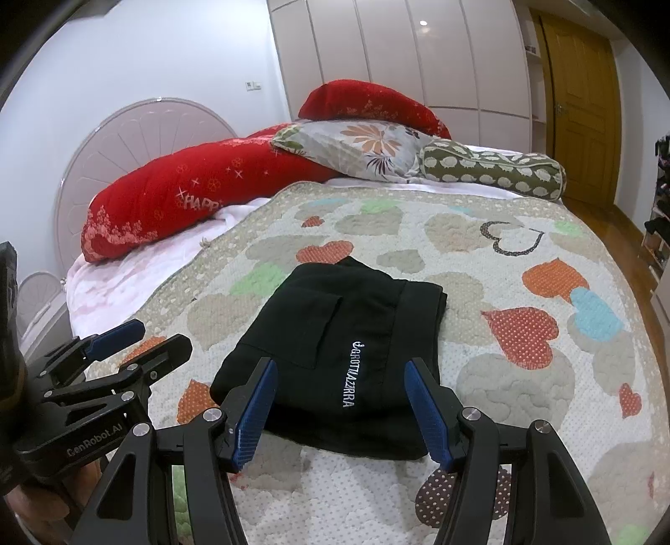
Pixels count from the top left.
> the point at (231, 442) or the point at (411, 351) nearer to camera
the point at (231, 442)
> Depth check: is the point at (219, 279) in front of the point at (516, 329) from the camera's point of view? (Y/N)
N
> Give me the range from the camera to the point at (259, 97).
64.5 in
> Pick the nearer of the point at (464, 323) and the point at (225, 379).
the point at (225, 379)
> I'd like to know the distance between the point at (225, 379) and the point at (231, 442).
5.8 in
